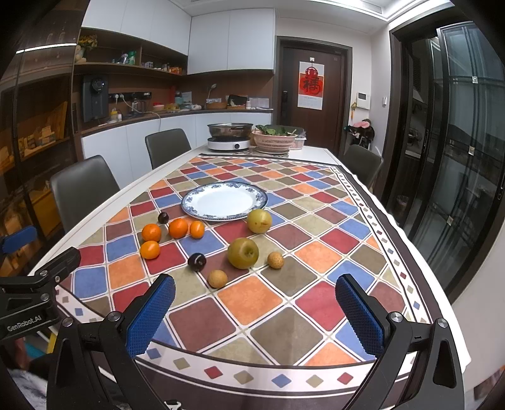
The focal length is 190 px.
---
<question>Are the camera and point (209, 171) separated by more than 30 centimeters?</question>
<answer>Yes.</answer>
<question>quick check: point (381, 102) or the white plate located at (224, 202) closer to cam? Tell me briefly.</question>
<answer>Pretty sure it's the white plate located at (224, 202).</answer>
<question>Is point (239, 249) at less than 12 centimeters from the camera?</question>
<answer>No.</answer>
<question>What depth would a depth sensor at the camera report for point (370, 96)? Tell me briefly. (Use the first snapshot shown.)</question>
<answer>180.2 centimeters.</answer>
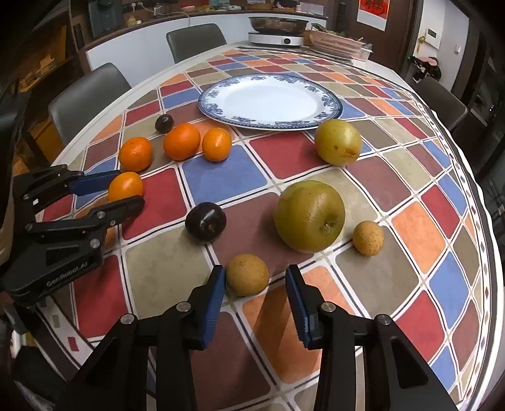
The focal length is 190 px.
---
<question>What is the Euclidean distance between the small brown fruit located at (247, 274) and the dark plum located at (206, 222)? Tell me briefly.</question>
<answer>About 4.5 centimeters.</answer>
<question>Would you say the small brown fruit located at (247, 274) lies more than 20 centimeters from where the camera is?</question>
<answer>No.</answer>
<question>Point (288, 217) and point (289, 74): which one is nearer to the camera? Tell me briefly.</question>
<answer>point (288, 217)</answer>
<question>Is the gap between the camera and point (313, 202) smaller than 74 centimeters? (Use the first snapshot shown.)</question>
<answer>Yes.</answer>
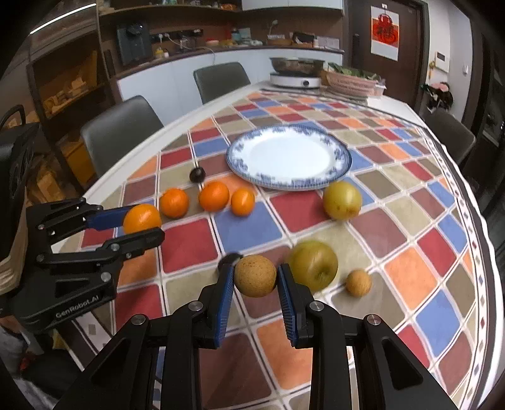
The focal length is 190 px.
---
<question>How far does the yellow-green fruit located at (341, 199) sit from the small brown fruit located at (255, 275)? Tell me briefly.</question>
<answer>14.2 centimeters or so.</answer>
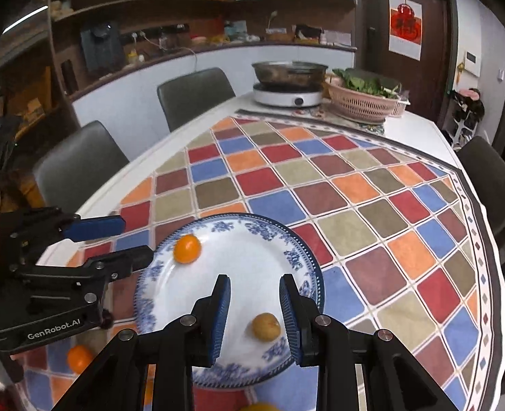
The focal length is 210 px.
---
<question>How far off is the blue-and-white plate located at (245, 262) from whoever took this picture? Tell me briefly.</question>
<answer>Depth: 24.5 centimeters.</answer>
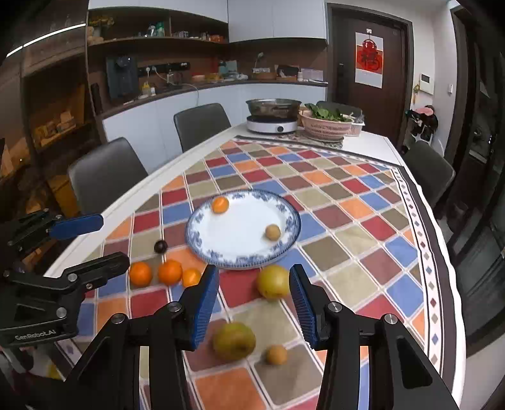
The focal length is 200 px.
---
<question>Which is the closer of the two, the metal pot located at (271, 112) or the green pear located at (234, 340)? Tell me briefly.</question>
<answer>The green pear.</answer>
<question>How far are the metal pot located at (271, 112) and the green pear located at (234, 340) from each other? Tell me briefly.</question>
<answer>They're about 82.7 centimeters apart.</answer>
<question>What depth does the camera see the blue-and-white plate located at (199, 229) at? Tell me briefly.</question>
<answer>I'd estimate 36.7 centimeters.</answer>
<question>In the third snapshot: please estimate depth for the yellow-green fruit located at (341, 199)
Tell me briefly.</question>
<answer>It's 19.8 centimeters away.</answer>
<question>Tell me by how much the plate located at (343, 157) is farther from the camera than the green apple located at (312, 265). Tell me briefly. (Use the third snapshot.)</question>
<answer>15.0 centimeters behind.</answer>
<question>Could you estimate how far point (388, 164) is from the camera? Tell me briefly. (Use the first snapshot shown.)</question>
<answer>166.7 centimeters.</answer>
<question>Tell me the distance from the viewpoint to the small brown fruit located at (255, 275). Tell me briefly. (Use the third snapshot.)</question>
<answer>Around 10.7 centimeters.</answer>
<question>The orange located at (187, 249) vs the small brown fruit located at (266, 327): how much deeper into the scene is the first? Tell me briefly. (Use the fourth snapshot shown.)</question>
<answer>Roughly 7.2 centimeters farther from the camera.</answer>
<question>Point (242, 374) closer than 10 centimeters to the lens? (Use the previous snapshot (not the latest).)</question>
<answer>No.</answer>
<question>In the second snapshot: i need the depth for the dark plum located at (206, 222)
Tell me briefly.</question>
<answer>About 12.8 centimeters from the camera.</answer>
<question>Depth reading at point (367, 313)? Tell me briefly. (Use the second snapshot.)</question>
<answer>Depth: 11.4 centimeters.</answer>
